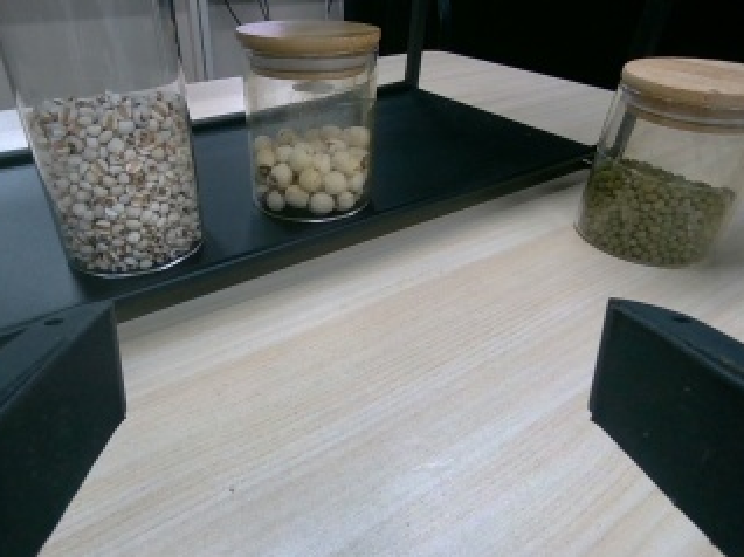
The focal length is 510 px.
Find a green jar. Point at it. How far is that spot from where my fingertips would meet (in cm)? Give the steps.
Where the fingertips would meet: at (359, 314), depth ≈ 11.4 cm
Green jar: at (686, 164), depth ≈ 24.4 cm
Forward = object depth - fingertip depth = 24.4 - 11.4 = 13.0 cm
Right of the fingertips ≈ 17.0 cm
Down from the fingertips ≈ -6.4 cm
Total distance = √(forward² + right² + down²) = √(13.0² + 17.0² + (-6.4)²) = 22.3 cm
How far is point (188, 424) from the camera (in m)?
0.180
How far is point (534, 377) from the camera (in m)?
0.203
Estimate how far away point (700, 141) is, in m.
0.233
